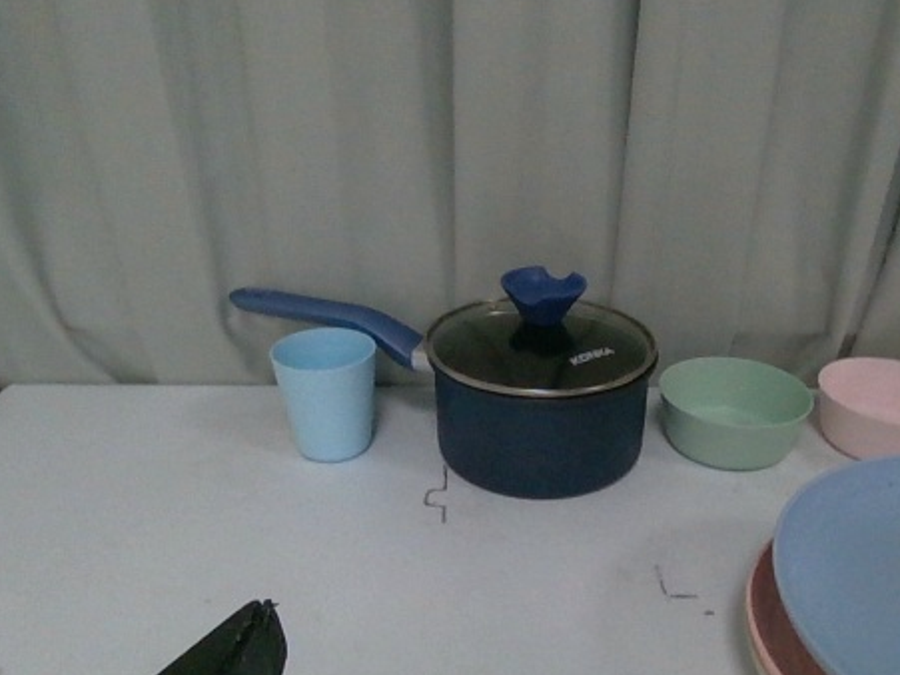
**Question:** What's the along-axis gap between the gripper tips and the blue plate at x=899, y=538? Roughly is fine.
**Answer:** 12 inches

**Question:** How far left or right of the fingertips is the blue plate? Roughly is fine.
**Answer:** right by 9 inches

